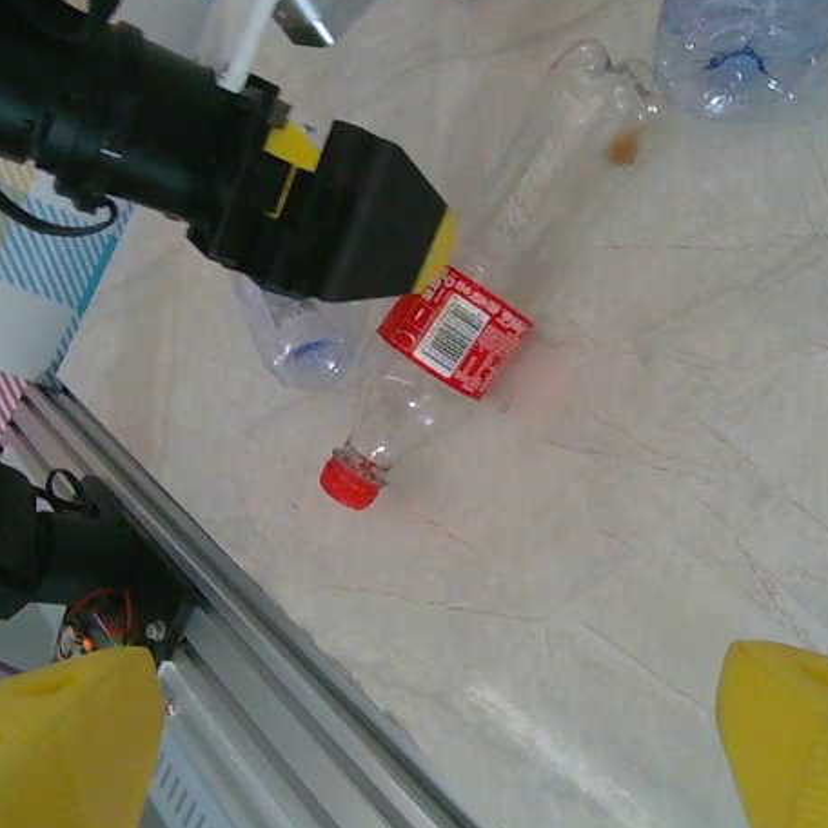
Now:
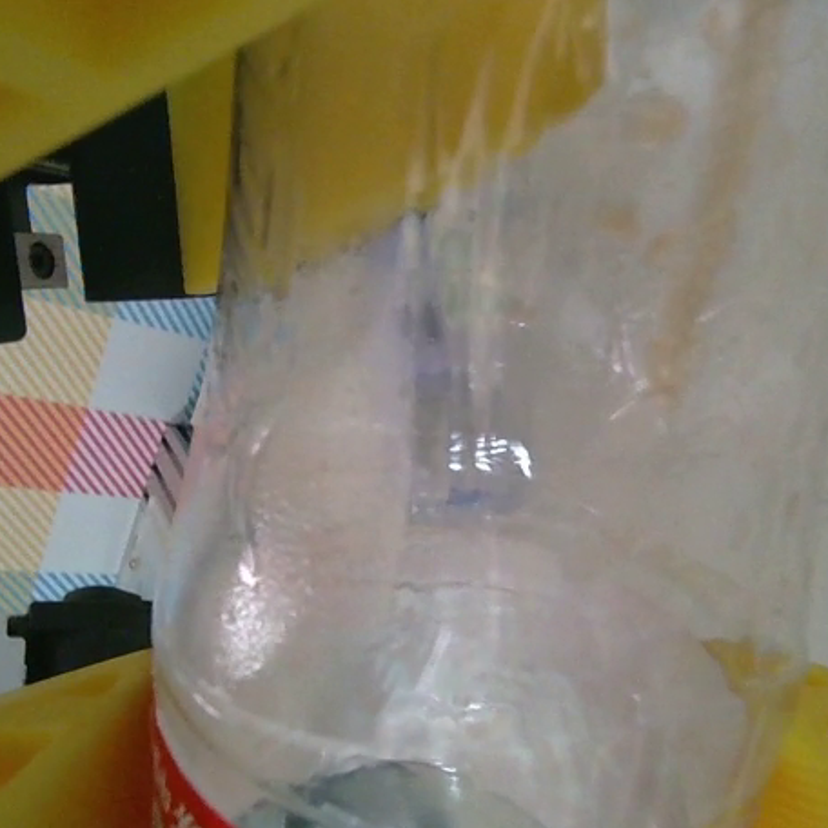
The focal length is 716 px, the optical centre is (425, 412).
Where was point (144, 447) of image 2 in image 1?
[3, 401]
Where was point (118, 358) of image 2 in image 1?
out of view
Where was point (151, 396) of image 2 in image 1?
[16, 354]
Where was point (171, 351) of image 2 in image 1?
[40, 314]
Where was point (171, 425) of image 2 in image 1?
[32, 384]
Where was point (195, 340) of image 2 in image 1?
[64, 307]
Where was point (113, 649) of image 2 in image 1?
out of view
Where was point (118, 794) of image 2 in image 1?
on the gripper
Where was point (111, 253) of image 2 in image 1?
moved
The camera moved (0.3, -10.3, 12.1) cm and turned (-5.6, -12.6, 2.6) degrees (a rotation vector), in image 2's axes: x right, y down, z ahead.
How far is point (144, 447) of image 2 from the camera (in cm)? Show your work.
Match in image 1: (3, 401)
Lens distortion: small
Without the rotation = (3, 401) rotated by (5.6, 12.6, -2.6) degrees = (191, 349)
Shift in y = 349 - 447 = -98 px
Pixels from centre = 349 - 412 = -63 px
Depth = (focal length · move down - pixels from centre · move ahead) / shift = (716 · (-10.3) - (-63) · 12.1) / (-98) = (-7374.8 - (-762.3)) / (-98) = -6612.5 / (-98) = 67.5 cm
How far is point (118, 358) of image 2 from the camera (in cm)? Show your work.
Match in image 1: out of view, so can't triangulate
Estimated depth ≈ 64.0 cm
